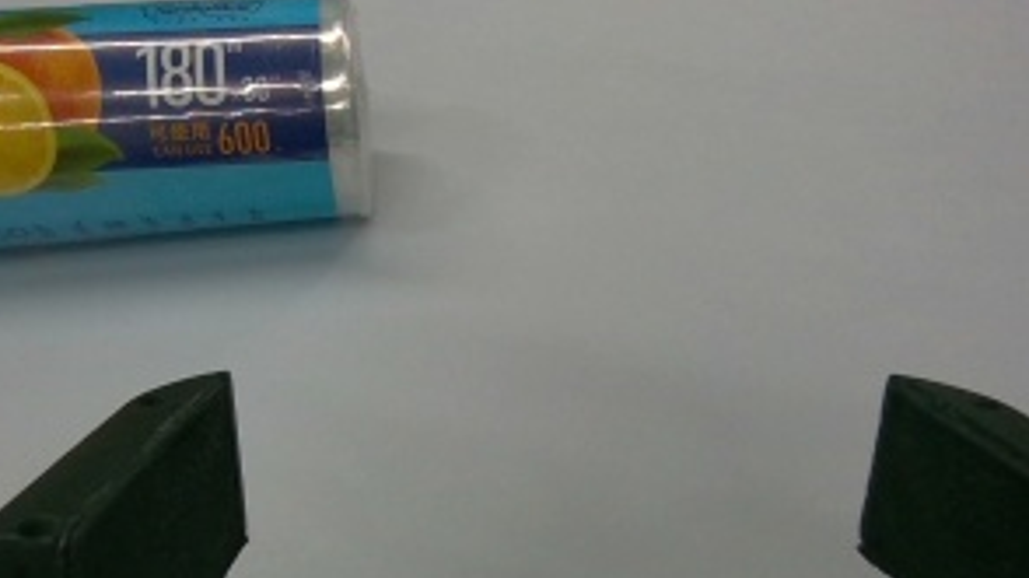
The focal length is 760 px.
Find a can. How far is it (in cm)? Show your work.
Position in the image: (29, 124)
Opposite edges: (45, 7), (59, 244)
Size in the image = sqrt((59 - 45)^2 + (244 - 7)^2) = 237 px
Actual size ≈ 5.7 cm
Depth = focal length * actual size / size in the image = 760 * 5.7 / 237 = 18.3 cm
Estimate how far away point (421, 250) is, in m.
0.212
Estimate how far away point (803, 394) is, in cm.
18.1
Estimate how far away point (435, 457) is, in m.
0.168
